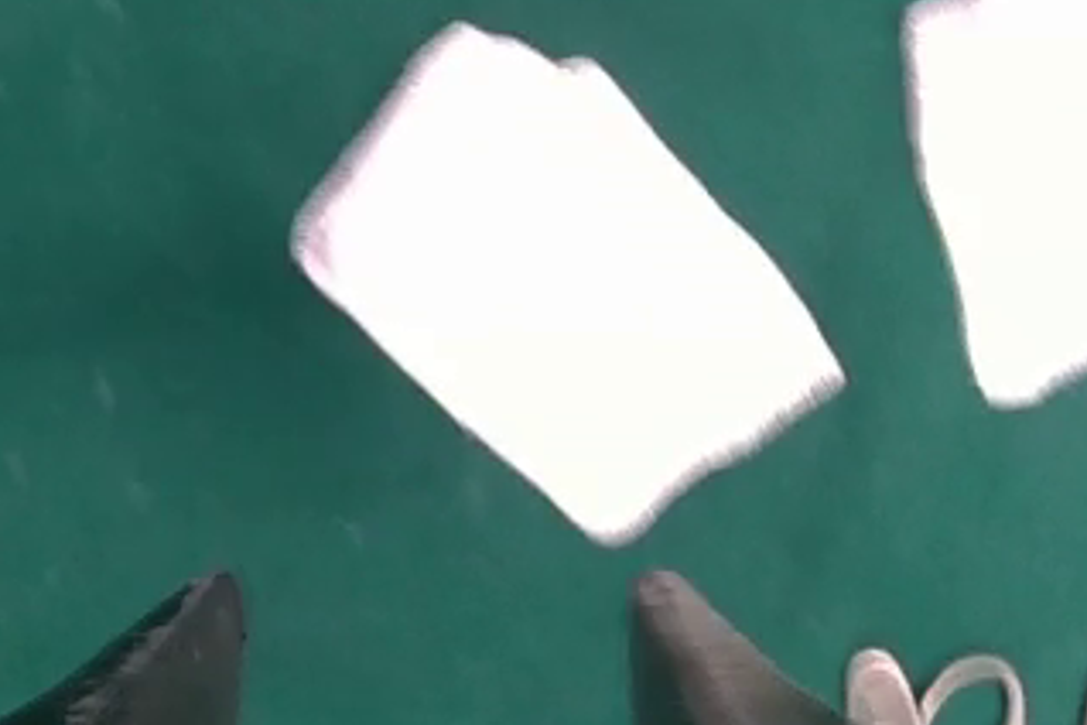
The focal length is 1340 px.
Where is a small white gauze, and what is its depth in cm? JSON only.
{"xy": [507, 230], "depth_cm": 18.9}
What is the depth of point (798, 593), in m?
0.221
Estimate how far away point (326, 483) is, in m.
0.196
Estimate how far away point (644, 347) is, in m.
0.200
